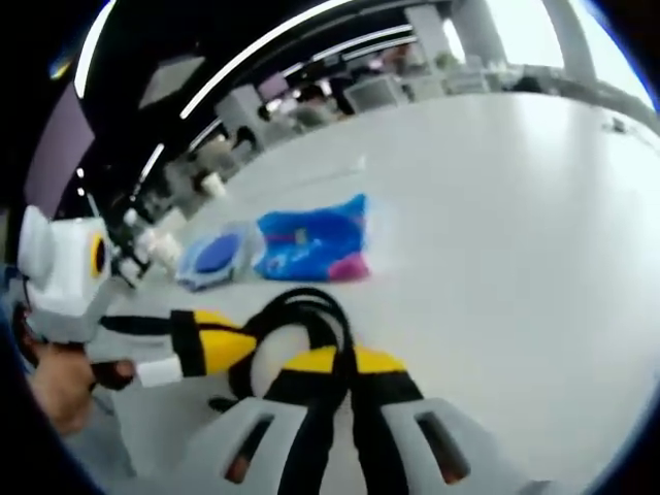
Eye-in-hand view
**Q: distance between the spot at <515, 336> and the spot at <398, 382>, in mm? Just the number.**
81

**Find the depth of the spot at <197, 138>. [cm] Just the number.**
362.7

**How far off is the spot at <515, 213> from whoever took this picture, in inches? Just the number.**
5.8

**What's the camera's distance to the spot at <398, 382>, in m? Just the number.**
0.074

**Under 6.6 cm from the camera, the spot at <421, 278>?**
nope

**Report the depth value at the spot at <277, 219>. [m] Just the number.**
0.224

